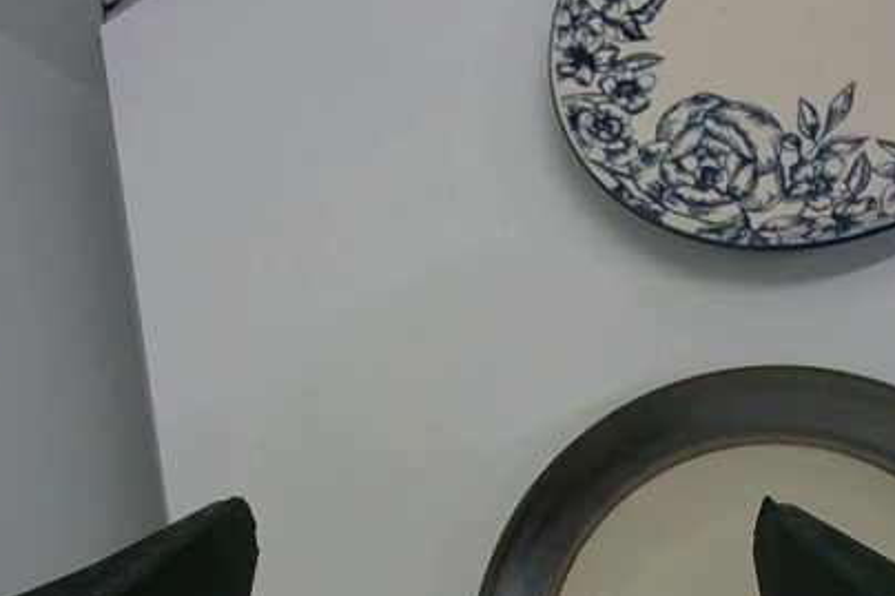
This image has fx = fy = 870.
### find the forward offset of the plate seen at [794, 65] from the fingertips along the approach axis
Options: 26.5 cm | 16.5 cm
26.5 cm

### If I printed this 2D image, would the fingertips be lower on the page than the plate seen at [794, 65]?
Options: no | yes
yes

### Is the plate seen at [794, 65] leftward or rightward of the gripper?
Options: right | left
right

